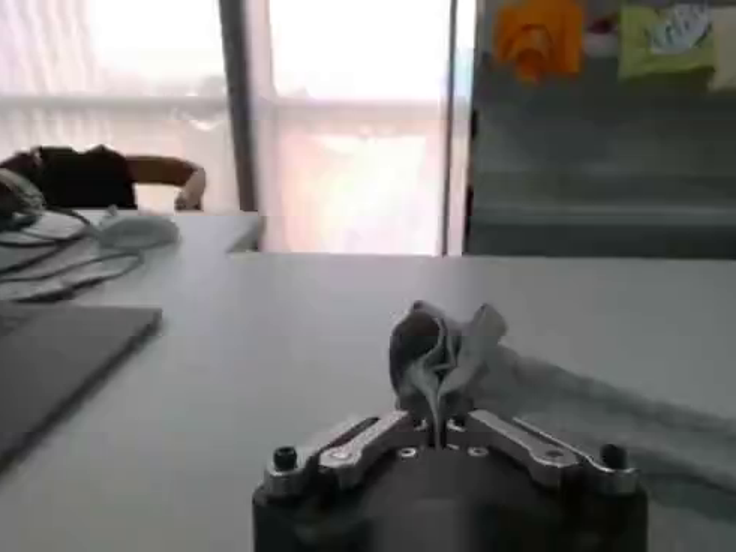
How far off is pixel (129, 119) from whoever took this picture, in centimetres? 180.0 centimetres
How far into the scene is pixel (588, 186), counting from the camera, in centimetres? 130.2 centimetres
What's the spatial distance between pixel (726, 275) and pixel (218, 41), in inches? 64.7 inches
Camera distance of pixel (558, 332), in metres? 0.426 metres
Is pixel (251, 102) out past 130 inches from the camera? No
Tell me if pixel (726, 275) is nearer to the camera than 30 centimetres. No
